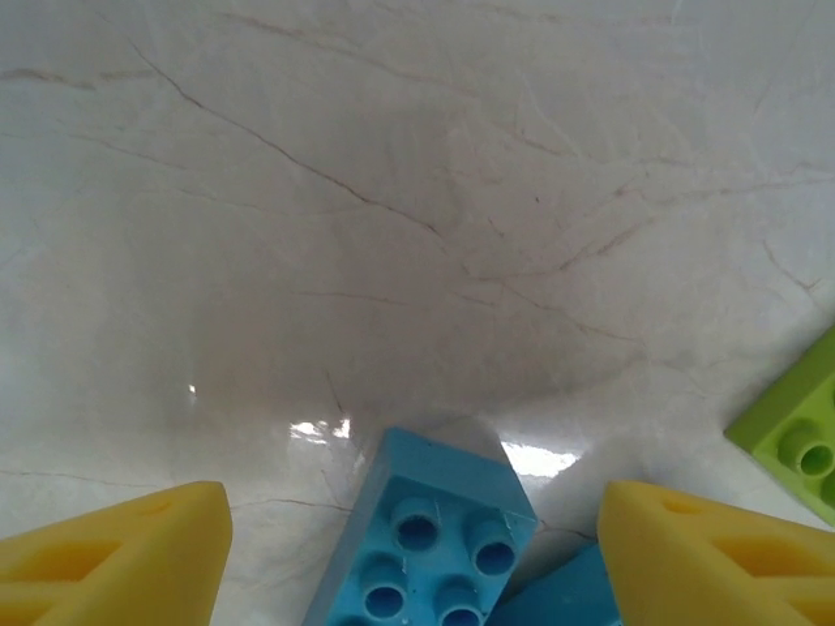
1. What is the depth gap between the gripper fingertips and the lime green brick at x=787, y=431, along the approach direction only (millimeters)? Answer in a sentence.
Only counting the approach direction, the lime green brick at x=787, y=431 is forward of the fingertip plane by 20 millimeters.
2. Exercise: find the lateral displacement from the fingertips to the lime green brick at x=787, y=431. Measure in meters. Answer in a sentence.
The arm's lateral step to align the jaws with the lime green brick at x=787, y=431 is 0.082 meters right.
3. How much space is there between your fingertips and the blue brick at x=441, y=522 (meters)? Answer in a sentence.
From the fingertips, the distance to the blue brick at x=441, y=522 comes to 0.009 meters.
